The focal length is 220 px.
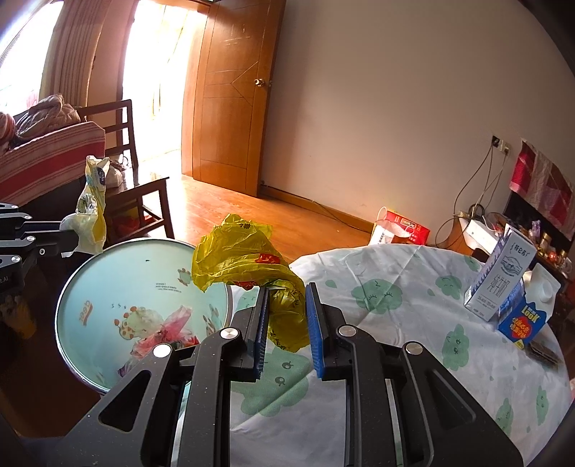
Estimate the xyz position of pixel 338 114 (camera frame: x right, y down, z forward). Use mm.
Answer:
(385, -855, 1371)

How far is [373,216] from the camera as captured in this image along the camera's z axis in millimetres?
1581

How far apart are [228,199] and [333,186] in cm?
85.5

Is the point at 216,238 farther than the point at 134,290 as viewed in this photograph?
No

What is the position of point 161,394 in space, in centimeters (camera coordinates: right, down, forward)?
(-3.7, 4.8, 4.6)

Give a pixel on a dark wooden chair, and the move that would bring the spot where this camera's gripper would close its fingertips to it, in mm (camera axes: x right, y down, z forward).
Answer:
[133, 172], offset (-816, -376, 836)

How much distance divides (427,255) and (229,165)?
5.936 feet

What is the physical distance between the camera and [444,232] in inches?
52.17

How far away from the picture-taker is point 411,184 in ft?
4.376

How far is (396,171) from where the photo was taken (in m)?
1.356

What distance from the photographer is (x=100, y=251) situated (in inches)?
5.38

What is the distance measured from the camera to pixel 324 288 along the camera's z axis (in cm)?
22.6

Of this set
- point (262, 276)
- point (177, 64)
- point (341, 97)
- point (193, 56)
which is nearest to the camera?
point (262, 276)

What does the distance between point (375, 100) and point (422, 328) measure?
150.6 cm

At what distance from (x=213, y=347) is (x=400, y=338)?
19.1 centimetres

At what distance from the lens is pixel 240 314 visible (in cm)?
9.4

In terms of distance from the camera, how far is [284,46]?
125.9cm

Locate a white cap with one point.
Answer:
[546, 291]

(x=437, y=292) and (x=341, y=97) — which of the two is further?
(x=341, y=97)
